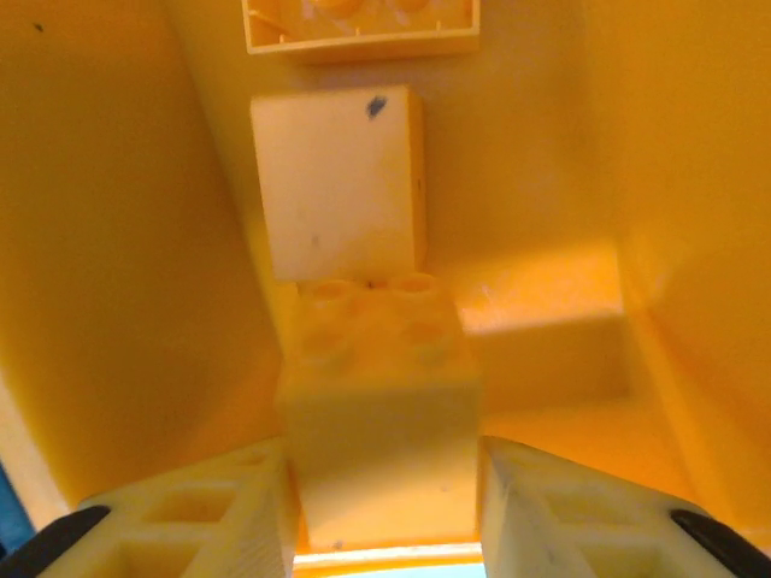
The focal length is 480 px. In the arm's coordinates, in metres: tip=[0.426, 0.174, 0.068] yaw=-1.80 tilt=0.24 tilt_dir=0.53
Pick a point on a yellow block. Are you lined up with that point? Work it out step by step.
Yellow block: at (380, 397)
Where the gripper would land: (390, 458)
Error right in the picture: about 0.002 m
Error up in the picture: about 0.024 m
Picture right, in the arm's axes = (cos(yaw), sin(yaw)) = (cos(-1.80), sin(-1.80)) = (-0.227, -0.974)
Picture up, in the arm's axes = (-sin(yaw), cos(yaw)) = (0.974, -0.227)
Move = error right * picture right + error up * picture up = 0.002 * (-0.227, -0.974) + 0.024 * (0.974, -0.227) = (0.023, -0.007) m
Goal = tip + move = (0.426, 0.174) + (0.023, -0.007) = (0.449, 0.167) m
Distance to move = sqrt(0.023^2 + (-0.007)^2) = 0.024 m
Lined up (within 0.02 m)? 0.024 >= 0.02, so no
